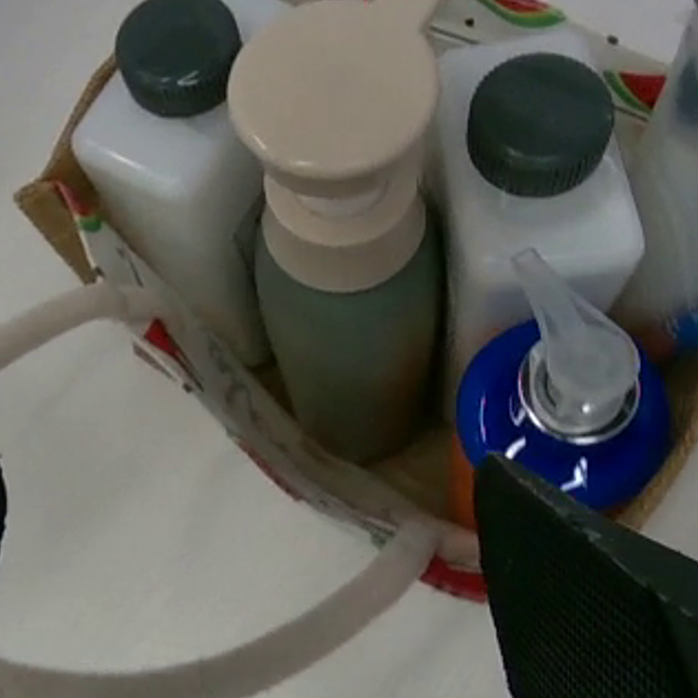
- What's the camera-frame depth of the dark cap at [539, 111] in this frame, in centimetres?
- 22 centimetres from the camera.
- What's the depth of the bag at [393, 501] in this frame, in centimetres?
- 35 centimetres from the camera.
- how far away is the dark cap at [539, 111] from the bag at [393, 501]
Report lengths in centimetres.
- approx 18 centimetres
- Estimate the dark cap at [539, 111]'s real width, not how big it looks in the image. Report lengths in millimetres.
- Best guess: 34 millimetres.
